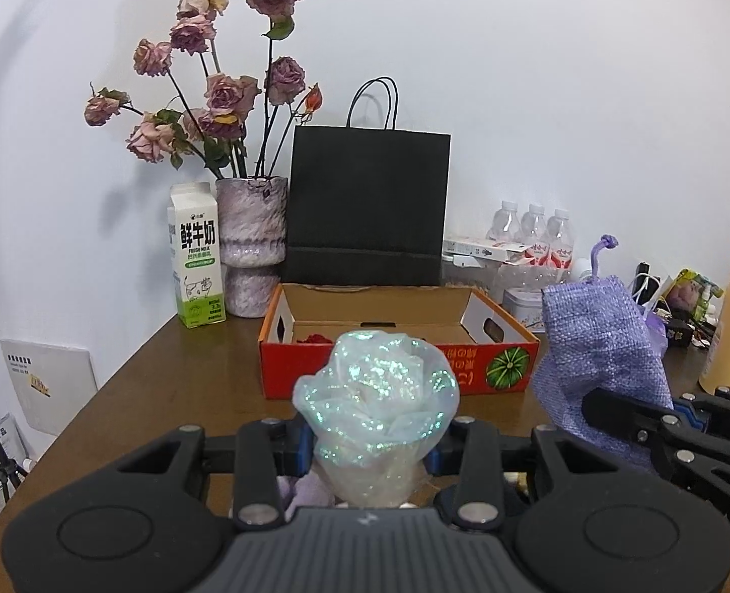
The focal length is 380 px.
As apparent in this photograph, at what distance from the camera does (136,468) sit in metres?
0.074

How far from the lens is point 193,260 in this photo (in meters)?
0.554

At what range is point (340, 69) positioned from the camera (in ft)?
2.024

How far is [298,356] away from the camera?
38.7 centimetres

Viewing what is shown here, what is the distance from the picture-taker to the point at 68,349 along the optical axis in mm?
755

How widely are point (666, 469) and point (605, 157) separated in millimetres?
810

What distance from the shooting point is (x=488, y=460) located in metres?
0.079

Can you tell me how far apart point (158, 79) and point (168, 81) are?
0.027m

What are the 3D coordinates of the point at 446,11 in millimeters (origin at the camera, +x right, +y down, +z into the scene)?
(159, -571, 579)

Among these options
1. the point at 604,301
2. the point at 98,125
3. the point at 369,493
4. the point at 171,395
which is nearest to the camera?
the point at 369,493

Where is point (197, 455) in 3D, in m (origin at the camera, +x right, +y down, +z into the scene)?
(-0.042, 0.039, 0.081)

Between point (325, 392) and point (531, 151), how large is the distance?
73.8cm

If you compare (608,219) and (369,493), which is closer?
(369,493)

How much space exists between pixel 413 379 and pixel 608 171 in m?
0.837

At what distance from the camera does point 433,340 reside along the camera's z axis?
58.6 centimetres

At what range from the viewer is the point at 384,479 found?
0.323ft

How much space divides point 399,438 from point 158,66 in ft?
2.014

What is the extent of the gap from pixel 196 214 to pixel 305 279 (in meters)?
0.210

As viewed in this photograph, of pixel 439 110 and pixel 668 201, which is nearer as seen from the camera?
pixel 439 110

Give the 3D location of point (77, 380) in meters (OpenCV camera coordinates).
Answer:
(-0.782, 0.218, 0.782)

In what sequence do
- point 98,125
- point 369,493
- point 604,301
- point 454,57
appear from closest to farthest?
1. point 369,493
2. point 604,301
3. point 98,125
4. point 454,57

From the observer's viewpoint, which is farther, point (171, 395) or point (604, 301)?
point (171, 395)

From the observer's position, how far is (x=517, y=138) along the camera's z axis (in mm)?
664
